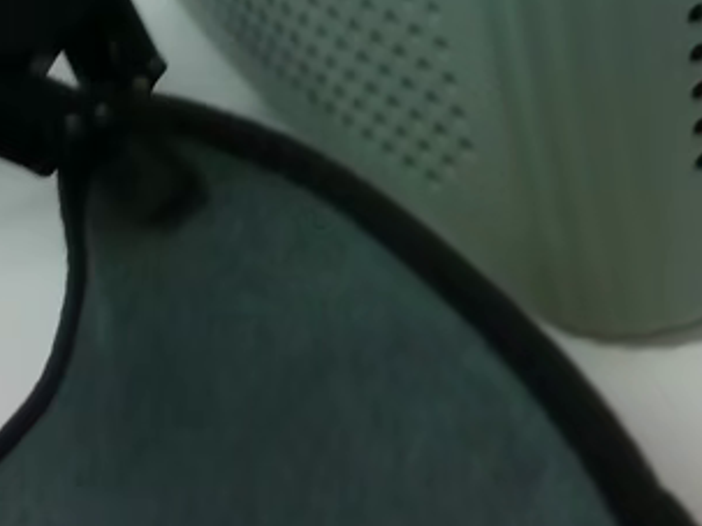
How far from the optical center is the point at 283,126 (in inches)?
20.23

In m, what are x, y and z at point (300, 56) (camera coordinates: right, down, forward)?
(-0.017, -0.067, 0.450)

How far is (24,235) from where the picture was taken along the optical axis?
1.680 feet

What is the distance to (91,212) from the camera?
16.94 inches

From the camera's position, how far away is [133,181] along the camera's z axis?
0.423m

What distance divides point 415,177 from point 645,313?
8.0 cm

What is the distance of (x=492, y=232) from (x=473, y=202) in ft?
0.035

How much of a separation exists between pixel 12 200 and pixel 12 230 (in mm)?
18

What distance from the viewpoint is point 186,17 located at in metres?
0.592

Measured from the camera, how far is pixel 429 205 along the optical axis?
0.431 m

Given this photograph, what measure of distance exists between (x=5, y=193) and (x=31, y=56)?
0.459ft

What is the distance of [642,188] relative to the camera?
36.2 centimetres

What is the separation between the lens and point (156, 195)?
0.419 m

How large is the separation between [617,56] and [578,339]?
112 millimetres

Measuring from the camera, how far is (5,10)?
0.402 metres

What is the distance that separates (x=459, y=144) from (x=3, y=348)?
175mm

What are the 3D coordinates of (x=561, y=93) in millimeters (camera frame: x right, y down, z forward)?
(52, -42, 342)

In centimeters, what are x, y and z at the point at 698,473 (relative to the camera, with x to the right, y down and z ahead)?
(9.0, 5.5, 37.0)
